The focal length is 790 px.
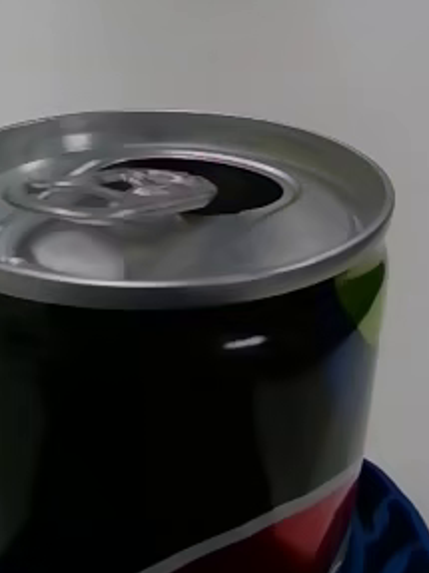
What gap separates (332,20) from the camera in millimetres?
369

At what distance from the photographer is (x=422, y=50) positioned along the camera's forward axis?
35.7cm

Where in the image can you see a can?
(158, 442)

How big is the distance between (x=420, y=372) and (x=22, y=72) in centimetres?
19.3

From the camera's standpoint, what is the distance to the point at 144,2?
362mm

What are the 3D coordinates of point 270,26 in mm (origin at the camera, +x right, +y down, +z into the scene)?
(26, -121, 358)

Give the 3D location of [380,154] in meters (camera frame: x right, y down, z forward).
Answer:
(0.062, -0.050, 0.298)

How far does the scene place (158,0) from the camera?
0.36 m

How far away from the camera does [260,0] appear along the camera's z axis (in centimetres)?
37.5

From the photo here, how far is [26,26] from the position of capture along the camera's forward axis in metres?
0.34

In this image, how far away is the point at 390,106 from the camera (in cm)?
32.3

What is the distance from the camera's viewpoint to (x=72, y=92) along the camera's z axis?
30.6 cm
